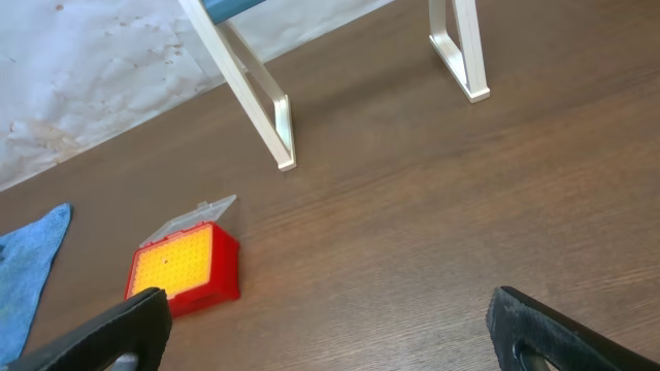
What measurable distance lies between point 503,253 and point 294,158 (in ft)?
0.99

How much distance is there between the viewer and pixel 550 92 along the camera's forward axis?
41.4 centimetres

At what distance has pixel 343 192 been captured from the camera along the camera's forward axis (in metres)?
0.45

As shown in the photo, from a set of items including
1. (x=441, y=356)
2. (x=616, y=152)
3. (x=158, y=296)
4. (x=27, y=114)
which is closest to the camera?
(x=158, y=296)

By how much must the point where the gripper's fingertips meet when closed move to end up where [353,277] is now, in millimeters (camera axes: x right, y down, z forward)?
(27, 69, 274)

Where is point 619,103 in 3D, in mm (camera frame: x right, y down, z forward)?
(322, -93, 371)

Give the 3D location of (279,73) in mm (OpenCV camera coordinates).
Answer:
(-96, -227, 671)

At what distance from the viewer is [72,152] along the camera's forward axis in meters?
0.79

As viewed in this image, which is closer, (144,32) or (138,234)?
(138,234)

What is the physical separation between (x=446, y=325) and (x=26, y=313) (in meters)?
0.64

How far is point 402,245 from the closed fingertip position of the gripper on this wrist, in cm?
28.8

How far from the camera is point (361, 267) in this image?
0.38m

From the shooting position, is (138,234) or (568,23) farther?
(138,234)

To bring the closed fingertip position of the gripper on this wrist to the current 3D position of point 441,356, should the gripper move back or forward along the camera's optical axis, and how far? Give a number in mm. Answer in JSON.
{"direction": "forward", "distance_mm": 201}

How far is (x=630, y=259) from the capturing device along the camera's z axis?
288 millimetres

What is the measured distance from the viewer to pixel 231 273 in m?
0.42

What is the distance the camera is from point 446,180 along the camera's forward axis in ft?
1.30

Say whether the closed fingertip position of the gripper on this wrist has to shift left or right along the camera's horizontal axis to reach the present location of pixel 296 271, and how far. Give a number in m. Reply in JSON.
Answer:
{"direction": "left", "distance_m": 0.038}

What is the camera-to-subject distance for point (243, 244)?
458 millimetres

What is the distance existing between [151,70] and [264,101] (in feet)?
0.85

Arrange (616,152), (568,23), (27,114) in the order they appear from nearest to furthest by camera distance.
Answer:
(616,152) → (568,23) → (27,114)

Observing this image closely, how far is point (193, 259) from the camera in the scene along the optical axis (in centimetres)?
39.8

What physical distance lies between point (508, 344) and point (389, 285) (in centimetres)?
26.8

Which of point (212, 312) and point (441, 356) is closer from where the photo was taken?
point (441, 356)

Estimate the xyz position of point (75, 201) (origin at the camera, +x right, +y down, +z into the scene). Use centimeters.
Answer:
(-51.4, 2.8, 68.3)

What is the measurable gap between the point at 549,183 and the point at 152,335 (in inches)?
15.10

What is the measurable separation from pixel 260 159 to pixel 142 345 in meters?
0.47
